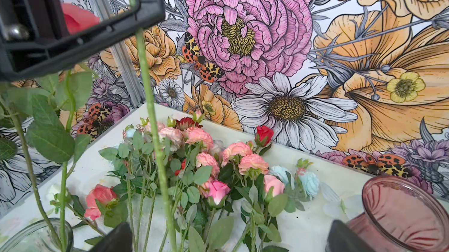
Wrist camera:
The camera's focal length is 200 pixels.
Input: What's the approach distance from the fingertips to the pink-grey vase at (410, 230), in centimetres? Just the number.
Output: 11.0
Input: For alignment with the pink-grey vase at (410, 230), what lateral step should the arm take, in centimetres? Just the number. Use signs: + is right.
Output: +23.6
